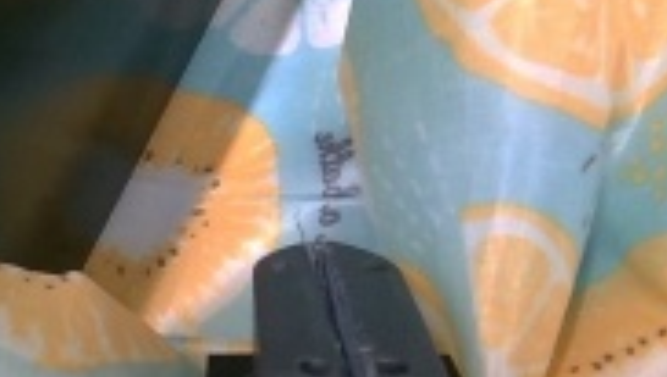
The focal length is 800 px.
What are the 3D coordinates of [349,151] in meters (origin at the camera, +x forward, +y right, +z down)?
(0.127, 0.002, -0.006)

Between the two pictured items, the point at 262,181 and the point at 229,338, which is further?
the point at 262,181

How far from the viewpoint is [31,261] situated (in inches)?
4.11

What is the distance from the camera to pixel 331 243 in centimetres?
9.9

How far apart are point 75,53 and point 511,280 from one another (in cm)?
6.1

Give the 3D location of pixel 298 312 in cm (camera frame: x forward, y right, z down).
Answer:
(8.7, -0.4, 1.4)

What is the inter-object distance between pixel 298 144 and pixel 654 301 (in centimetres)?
5.7

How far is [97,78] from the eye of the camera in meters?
0.110

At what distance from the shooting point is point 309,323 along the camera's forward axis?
8.5cm

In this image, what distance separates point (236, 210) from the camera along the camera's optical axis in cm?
12.4

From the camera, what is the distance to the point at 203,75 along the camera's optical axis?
0.135 metres

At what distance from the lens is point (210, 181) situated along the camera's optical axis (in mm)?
127

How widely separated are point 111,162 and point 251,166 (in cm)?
2.2

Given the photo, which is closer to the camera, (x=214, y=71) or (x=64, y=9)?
(x=64, y=9)

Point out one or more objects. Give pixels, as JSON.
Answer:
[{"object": "cloth", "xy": [562, 49]}]

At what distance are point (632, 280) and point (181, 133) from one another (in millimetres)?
72

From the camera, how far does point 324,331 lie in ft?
0.277
